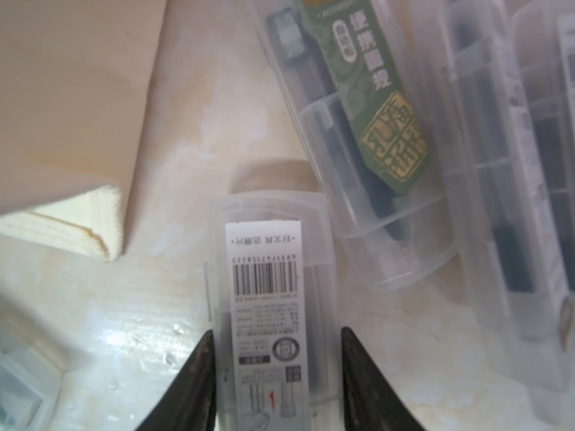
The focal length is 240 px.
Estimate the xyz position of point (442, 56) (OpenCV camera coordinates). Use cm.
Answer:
(4.7, -4.5, 7.3)

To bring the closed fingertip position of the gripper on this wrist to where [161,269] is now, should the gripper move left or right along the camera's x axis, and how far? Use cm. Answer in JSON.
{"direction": "left", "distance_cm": 4.7}

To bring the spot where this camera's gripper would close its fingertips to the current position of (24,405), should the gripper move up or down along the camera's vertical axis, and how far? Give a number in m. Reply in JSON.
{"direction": "down", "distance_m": 0.017}

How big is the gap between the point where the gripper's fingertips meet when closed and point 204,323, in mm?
32

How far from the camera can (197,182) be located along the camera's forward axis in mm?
93

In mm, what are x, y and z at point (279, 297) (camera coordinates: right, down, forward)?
(-3, 25, 79)

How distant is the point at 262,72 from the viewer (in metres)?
0.092

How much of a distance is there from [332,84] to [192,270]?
0.082 m

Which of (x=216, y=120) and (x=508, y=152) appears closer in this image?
(x=508, y=152)

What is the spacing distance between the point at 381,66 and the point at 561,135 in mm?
69

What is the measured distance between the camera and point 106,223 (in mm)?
86

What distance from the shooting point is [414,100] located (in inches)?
3.15

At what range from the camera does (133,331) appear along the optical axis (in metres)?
0.095

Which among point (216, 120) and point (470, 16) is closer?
point (470, 16)

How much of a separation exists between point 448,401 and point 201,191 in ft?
0.442

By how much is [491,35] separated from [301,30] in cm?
5.5

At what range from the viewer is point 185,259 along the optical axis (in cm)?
9.5

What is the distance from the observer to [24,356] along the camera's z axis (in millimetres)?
86

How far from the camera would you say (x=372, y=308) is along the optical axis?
0.343ft

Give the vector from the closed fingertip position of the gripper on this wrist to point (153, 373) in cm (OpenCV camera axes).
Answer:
(-5.1, 1.2, 0.1)

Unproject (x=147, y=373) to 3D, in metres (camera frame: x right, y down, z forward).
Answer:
(-0.057, 0.059, 0.097)

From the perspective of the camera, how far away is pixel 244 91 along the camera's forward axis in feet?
0.302

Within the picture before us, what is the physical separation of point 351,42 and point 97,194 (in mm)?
97

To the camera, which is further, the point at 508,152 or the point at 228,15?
the point at 228,15
